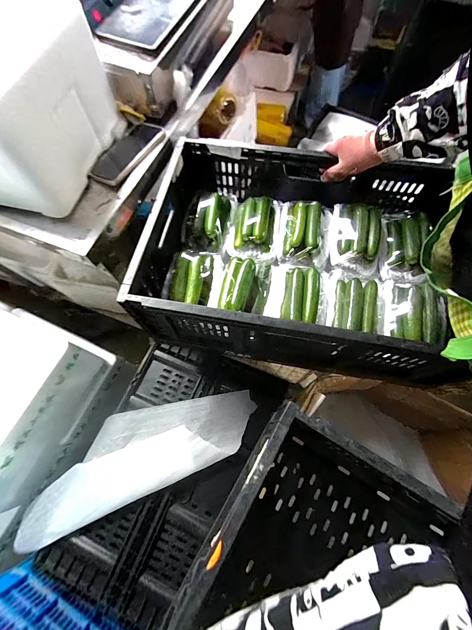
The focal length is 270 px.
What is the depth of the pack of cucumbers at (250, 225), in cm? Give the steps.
Edges: (253, 197), (253, 255)
True size ~ 13.3 cm
Apparent size = 255 - 197 = 58 px
Distance from the camera = focal length * true size / apparent size = 270 * 13.3 / 58 = 61.9 cm
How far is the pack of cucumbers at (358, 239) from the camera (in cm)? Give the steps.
Edges: (359, 203), (359, 276)
True size ~ 15.8 cm
Apparent size = 276 - 203 = 73 px
Distance from the camera = focal length * true size / apparent size = 270 * 15.8 / 73 = 58.4 cm
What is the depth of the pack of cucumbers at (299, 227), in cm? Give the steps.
Edges: (306, 201), (299, 260)
True size ~ 13.2 cm
Apparent size = sqrt((306 - 299)**2 + (260 - 201)**2) = 59 px
Distance from the camera = focal length * true size / apparent size = 270 * 13.2 / 59 = 60.4 cm
